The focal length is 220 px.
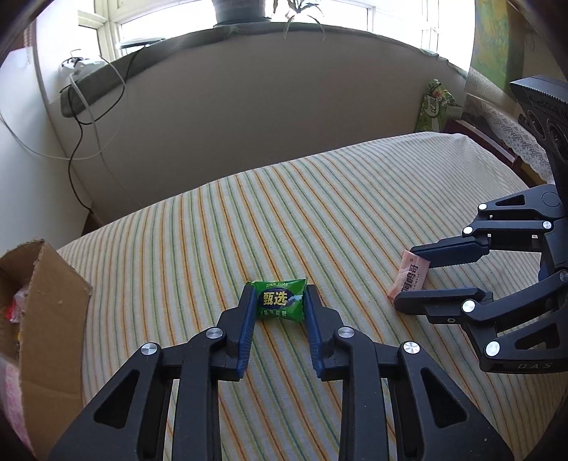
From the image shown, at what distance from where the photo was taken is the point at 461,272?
124 mm

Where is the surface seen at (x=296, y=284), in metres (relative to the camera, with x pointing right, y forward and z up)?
(0.009, 0.123, -0.028)

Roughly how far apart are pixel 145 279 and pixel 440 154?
1.209 ft

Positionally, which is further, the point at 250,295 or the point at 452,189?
the point at 452,189

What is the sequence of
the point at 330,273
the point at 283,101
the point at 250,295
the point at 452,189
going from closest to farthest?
the point at 250,295
the point at 330,273
the point at 452,189
the point at 283,101

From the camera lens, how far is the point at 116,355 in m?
0.099

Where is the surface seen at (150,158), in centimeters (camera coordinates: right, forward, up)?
(-29.9, 42.0, 17.8)

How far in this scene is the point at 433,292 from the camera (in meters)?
0.094

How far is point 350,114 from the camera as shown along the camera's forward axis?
56.0cm

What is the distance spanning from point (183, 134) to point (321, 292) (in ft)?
1.522

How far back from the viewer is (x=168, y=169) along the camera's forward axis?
462 mm

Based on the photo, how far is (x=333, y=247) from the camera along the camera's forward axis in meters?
0.148

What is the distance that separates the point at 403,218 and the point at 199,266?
16.4 centimetres

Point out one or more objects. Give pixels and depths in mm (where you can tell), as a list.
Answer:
- green candy [280, 300]: 117 mm
- cardboard box [46, 318]

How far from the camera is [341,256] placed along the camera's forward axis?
5.63 inches

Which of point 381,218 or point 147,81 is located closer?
point 381,218

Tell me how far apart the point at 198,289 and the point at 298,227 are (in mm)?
83

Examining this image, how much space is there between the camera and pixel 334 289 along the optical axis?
0.421ft
